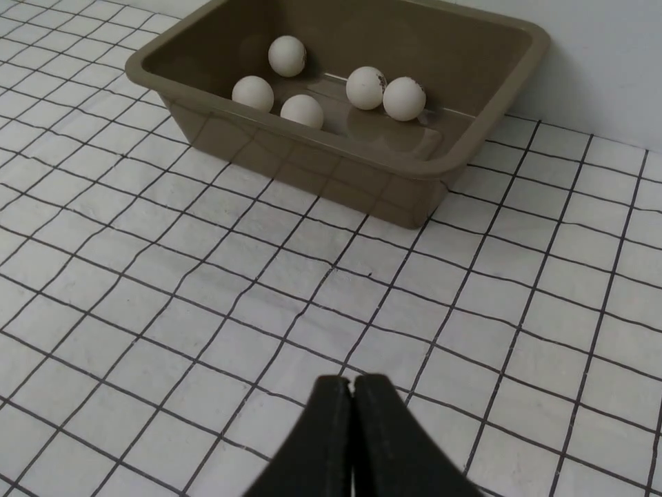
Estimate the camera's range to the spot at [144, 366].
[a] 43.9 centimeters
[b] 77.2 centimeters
a

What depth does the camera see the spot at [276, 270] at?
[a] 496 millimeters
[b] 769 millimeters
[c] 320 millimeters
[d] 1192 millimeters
a

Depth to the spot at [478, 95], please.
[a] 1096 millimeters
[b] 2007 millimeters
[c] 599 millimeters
c

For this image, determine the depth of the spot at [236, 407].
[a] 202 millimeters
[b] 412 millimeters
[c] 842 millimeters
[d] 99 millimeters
b

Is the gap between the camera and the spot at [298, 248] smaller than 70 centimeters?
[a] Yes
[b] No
a

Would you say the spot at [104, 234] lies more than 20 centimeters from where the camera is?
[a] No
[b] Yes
b

